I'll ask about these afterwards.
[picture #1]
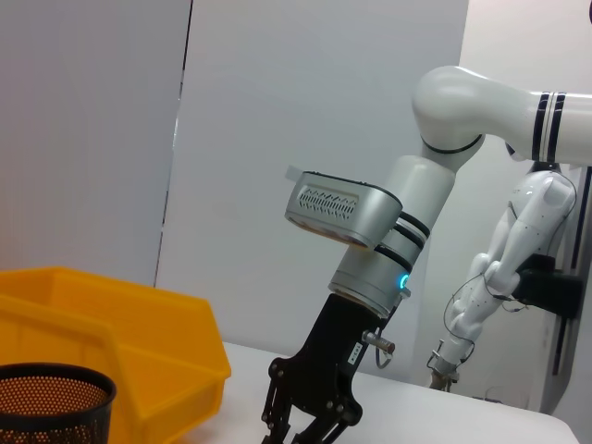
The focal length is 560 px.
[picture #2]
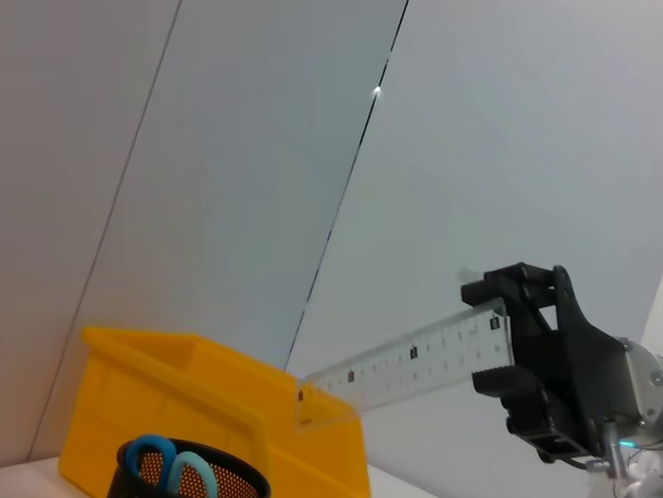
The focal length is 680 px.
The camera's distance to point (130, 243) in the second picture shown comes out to 59 cm.
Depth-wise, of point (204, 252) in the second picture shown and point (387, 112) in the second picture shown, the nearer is point (204, 252) in the second picture shown.
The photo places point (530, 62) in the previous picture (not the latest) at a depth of 240 cm.
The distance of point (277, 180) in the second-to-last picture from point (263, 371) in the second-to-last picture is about 28 cm.
